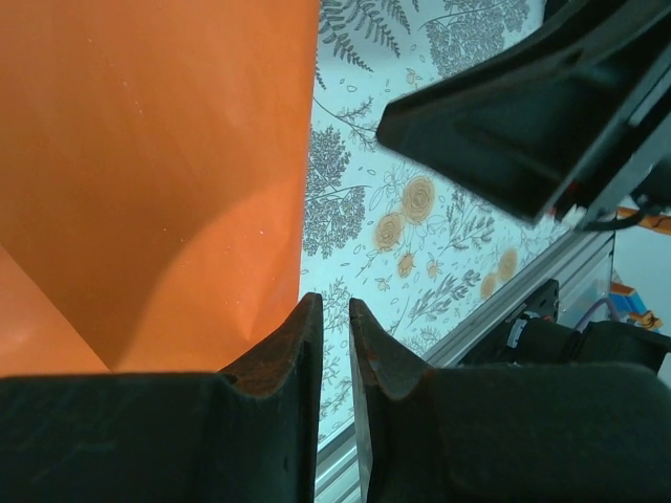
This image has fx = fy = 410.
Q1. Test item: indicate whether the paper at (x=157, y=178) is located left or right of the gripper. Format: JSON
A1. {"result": "left"}

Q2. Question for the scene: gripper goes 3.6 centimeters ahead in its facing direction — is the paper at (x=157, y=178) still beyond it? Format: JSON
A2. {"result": true}

